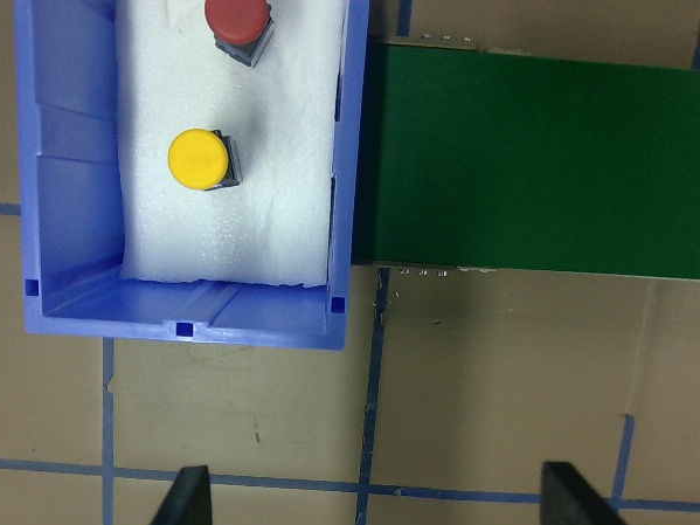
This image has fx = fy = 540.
- If the image were rotated by two quarter turns, would the red button at (x=236, y=22) sit on the right or left?
= right
- Which thirds line would the yellow button at (x=198, y=154) have to cross the centre of the frame to reach: left or right?
= right
- If the yellow button at (x=198, y=154) gets towed away from the middle of the image, which side goes first, right or left?
= left
